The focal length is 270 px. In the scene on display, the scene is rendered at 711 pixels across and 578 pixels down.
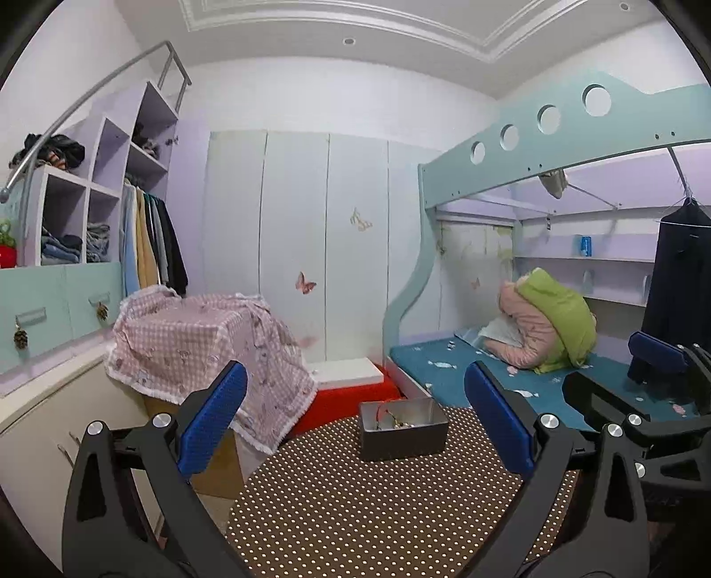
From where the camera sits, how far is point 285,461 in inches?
14.77

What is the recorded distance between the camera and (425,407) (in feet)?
1.55

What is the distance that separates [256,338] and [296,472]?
34.81 inches

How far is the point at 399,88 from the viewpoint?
1631 mm

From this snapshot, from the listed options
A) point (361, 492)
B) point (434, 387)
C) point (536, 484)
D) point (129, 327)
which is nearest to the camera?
point (536, 484)

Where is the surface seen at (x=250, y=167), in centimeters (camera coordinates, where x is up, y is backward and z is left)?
(71.5, -144.6, 62.9)

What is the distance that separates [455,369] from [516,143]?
115.7cm

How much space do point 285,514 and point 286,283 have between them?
54.81 inches

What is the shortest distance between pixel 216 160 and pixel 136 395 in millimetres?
1350

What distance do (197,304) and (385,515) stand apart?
1.10m

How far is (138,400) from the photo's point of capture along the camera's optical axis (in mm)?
723

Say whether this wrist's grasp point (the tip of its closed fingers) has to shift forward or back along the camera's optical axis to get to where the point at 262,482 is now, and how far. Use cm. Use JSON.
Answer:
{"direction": "forward", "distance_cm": 18.5}

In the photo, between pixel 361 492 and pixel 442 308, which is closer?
pixel 361 492

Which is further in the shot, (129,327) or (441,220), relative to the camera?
(441,220)

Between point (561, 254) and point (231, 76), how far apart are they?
8.467 ft

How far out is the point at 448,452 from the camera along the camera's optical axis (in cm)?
38.5

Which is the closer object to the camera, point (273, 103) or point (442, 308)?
point (273, 103)

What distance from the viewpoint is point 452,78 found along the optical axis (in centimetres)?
168.6

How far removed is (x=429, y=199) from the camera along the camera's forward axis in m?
1.63

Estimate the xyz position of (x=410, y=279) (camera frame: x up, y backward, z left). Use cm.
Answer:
(4.5, -175.6, -35.7)

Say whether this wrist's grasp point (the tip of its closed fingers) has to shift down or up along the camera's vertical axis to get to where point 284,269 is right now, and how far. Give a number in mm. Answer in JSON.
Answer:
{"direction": "up", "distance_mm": 133}

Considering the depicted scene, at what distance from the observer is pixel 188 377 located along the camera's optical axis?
2.573ft

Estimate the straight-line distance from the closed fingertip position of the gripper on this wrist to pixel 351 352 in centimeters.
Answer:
162.9

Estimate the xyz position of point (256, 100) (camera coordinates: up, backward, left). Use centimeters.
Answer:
(121.7, -139.5, 65.0)

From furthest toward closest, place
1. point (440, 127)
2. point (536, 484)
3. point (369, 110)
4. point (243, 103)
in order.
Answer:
point (440, 127), point (369, 110), point (243, 103), point (536, 484)

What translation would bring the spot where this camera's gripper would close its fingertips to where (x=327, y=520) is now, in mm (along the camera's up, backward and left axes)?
(-265, -122, 35)

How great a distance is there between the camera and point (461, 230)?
5.963ft
